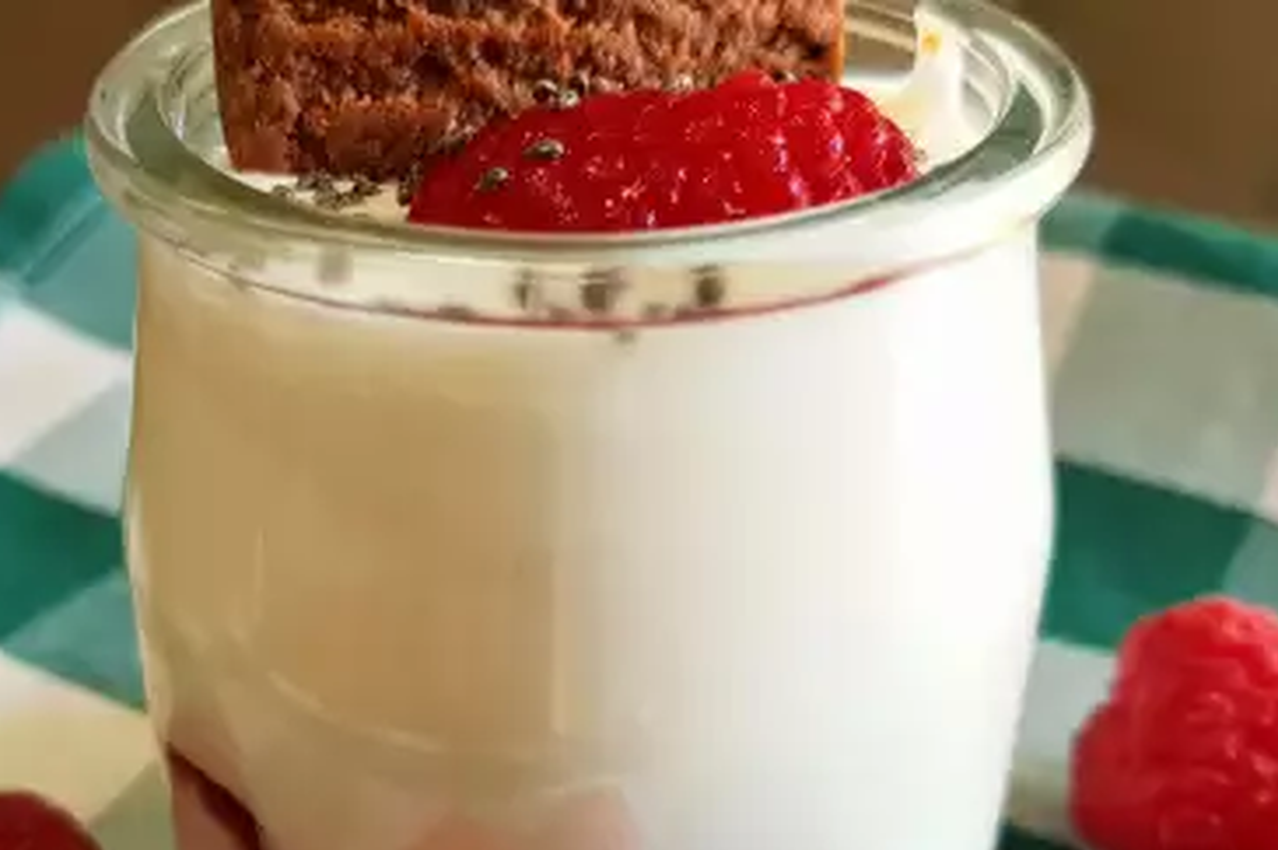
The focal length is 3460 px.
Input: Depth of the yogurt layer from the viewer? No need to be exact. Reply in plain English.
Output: Relative to the camera, the yogurt layer sits at a depth of 247 mm.
